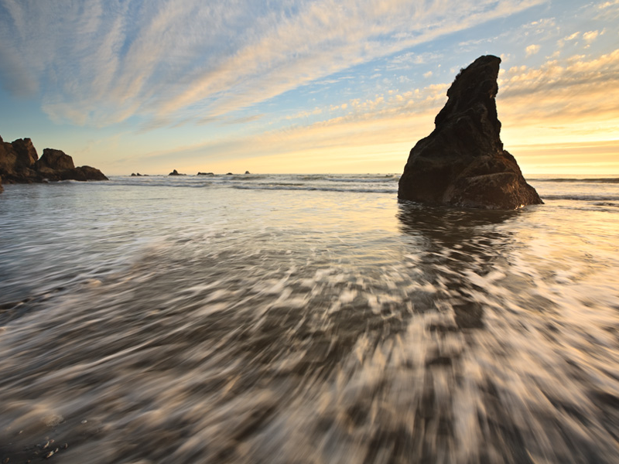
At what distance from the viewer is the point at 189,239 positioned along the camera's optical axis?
5707mm

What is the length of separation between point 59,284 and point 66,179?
65.5 m

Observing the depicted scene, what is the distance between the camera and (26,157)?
167ft

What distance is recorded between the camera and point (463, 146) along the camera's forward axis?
1208 cm

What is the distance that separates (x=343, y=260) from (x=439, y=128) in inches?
478

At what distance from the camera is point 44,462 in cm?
122

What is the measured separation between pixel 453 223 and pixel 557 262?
3.53 metres

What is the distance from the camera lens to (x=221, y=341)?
2.19 meters

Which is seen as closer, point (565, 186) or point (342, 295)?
point (342, 295)

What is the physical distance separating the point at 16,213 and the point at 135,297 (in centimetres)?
1010

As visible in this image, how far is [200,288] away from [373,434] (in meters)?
2.42

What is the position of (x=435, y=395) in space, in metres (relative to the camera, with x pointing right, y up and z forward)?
(0.72, -0.94, 1.63)

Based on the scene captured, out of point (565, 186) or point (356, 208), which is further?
point (565, 186)

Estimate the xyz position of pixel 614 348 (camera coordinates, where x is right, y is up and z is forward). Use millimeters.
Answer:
(2239, -855, 2070)

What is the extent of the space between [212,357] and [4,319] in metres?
2.14

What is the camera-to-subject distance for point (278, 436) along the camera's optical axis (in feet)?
4.48

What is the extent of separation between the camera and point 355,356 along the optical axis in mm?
1976

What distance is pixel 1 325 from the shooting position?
8.11ft

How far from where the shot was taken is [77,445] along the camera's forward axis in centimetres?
132

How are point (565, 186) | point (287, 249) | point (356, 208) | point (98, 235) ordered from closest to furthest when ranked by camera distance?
point (287, 249) → point (98, 235) → point (356, 208) → point (565, 186)

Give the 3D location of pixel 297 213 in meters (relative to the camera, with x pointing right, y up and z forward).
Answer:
(-0.38, 0.59, 9.29)

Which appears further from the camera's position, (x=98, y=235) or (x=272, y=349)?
(x=98, y=235)

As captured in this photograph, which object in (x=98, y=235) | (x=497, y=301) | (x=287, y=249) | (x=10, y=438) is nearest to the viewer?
(x=10, y=438)
